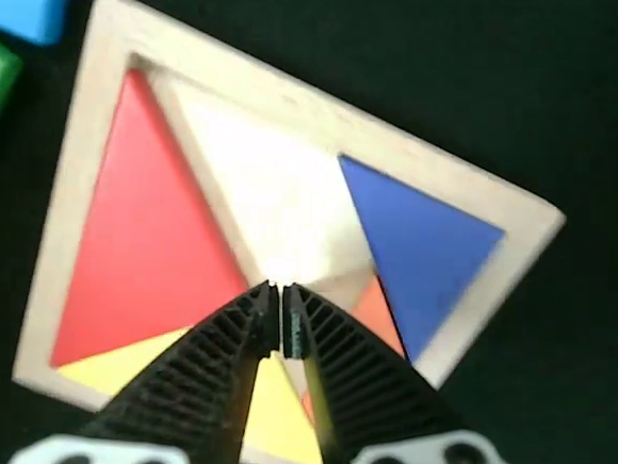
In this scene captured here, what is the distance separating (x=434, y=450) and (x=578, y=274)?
9.1cm

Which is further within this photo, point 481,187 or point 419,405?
point 481,187

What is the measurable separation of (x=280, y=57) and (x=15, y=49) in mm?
68

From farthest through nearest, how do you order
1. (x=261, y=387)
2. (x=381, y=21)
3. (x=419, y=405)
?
(x=261, y=387), (x=381, y=21), (x=419, y=405)

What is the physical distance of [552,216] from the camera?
127mm

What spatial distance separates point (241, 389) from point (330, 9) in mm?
90

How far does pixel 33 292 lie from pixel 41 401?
1.94 inches

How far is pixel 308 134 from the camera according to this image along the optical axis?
0.414 ft

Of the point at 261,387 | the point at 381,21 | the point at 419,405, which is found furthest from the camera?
the point at 261,387

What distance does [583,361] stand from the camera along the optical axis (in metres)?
0.154

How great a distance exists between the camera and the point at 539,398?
0.160 meters

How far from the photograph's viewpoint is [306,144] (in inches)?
5.05

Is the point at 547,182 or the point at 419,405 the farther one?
the point at 547,182

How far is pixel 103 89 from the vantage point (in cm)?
11.9

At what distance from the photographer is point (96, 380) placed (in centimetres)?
15.5

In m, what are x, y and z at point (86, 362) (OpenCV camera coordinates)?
(-0.069, 0.041, 0.152)

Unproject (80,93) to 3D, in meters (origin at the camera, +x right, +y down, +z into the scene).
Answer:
(-0.056, -0.034, 0.120)

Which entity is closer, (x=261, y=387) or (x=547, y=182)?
(x=547, y=182)

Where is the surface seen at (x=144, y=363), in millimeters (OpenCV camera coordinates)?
(-51, 41, 152)

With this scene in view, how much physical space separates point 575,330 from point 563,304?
0.011 meters

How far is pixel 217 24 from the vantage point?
0.393 feet

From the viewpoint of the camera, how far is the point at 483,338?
152 mm

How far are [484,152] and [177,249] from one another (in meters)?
0.088
